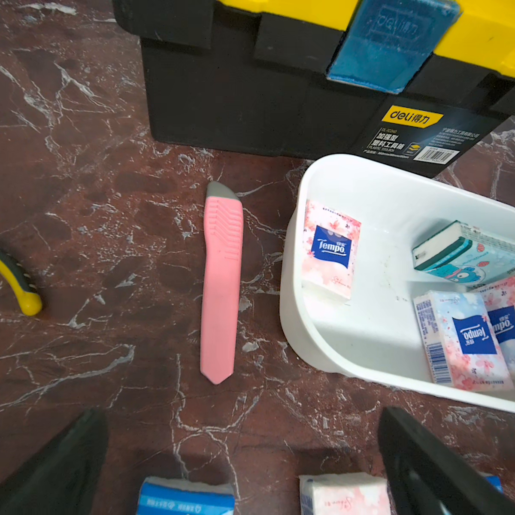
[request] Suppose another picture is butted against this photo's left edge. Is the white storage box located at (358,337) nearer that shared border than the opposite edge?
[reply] no
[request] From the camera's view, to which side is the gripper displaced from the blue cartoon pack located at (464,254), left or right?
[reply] left
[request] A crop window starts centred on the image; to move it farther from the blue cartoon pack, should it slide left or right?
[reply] left
